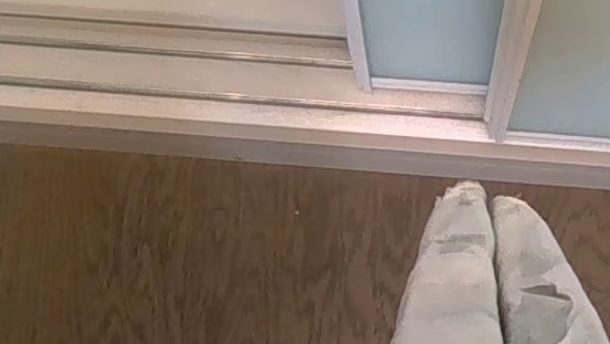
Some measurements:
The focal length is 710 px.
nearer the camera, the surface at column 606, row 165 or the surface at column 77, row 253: The surface at column 606, row 165
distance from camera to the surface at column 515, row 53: 46 cm
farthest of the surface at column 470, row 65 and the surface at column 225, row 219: The surface at column 225, row 219
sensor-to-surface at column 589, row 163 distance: 58 cm
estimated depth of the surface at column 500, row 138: 58 cm
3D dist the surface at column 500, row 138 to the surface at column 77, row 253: 39 cm
